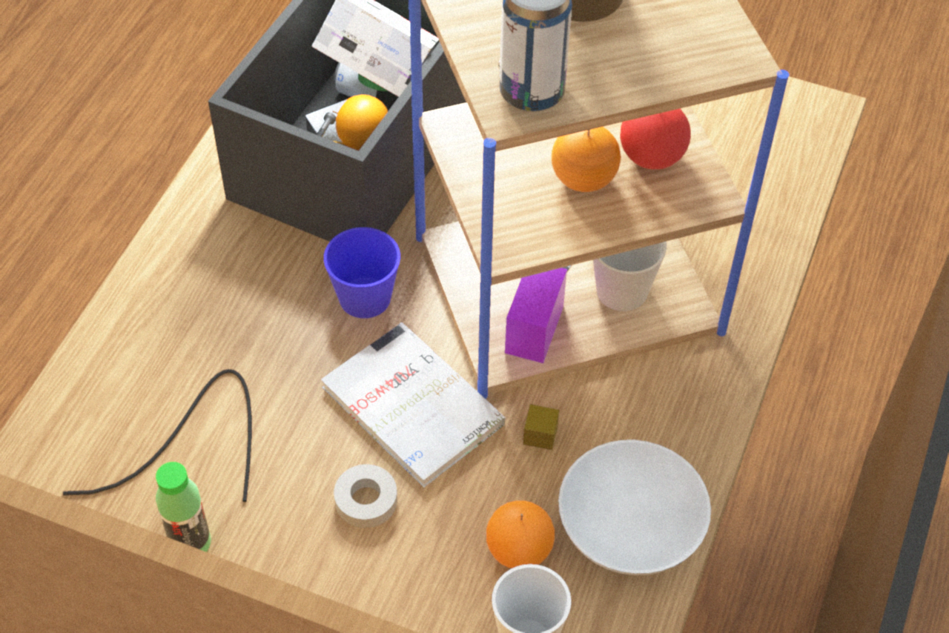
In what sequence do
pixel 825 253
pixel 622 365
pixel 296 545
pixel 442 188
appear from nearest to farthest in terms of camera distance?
pixel 296 545 → pixel 622 365 → pixel 442 188 → pixel 825 253

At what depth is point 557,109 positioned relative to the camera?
4.645ft

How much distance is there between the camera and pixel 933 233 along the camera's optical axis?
9.471ft

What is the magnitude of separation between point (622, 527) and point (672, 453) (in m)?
0.093

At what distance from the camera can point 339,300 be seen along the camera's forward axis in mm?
1780

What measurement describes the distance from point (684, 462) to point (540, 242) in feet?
0.915

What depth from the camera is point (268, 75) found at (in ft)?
6.045

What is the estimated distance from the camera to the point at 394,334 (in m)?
1.751

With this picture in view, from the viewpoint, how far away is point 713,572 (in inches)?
97.15

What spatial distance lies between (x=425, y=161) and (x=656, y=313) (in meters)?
0.346

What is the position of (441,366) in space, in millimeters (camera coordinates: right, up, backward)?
(-37, -56, -1726)

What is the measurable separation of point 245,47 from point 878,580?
1.988m

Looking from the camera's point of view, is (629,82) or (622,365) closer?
(629,82)

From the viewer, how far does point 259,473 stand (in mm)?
1661

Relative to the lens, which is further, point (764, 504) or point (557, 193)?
point (764, 504)

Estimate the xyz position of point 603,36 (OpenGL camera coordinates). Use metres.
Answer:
(0.123, 0.266, -1.473)

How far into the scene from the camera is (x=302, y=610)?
42.81 inches

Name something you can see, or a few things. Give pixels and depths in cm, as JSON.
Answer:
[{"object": "cup", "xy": [362, 267], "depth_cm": 180.3}, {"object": "block", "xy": [535, 314], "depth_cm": 168.8}]
